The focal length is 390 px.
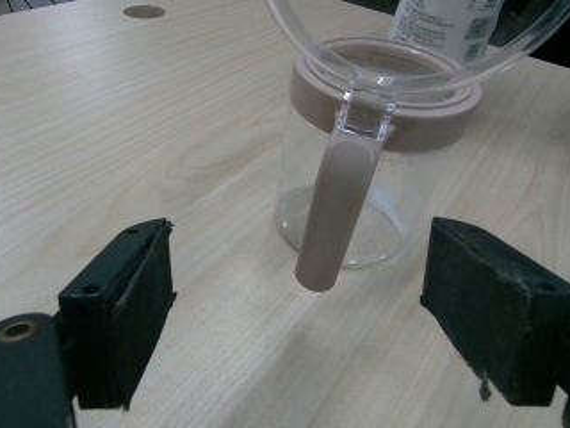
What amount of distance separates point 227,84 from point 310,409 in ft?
0.901

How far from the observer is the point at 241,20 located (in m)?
0.463

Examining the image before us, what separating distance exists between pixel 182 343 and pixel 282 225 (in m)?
0.081

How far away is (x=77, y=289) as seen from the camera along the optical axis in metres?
0.065

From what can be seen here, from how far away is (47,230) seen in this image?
199mm

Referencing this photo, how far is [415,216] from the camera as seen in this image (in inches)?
7.76

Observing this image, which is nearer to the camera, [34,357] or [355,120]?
[34,357]

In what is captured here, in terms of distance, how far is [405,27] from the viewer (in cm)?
29.3

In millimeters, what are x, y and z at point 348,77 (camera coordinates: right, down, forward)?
(21, -45, 129)

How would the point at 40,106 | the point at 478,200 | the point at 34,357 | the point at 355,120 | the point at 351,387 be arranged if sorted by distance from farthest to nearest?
the point at 40,106 → the point at 478,200 → the point at 351,387 → the point at 355,120 → the point at 34,357

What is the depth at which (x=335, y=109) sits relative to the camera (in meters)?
0.147

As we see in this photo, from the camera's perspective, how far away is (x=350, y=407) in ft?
0.507

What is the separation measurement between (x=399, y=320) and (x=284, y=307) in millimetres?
56

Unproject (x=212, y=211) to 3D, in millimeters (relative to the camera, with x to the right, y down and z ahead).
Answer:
(-42, -2, 225)

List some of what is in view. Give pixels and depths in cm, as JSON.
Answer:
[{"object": "jar", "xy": [346, 179], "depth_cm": 13.2}]

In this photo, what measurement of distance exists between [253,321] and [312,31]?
1.291ft

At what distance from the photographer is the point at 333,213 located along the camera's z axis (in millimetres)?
139

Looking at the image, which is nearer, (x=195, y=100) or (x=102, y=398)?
(x=102, y=398)
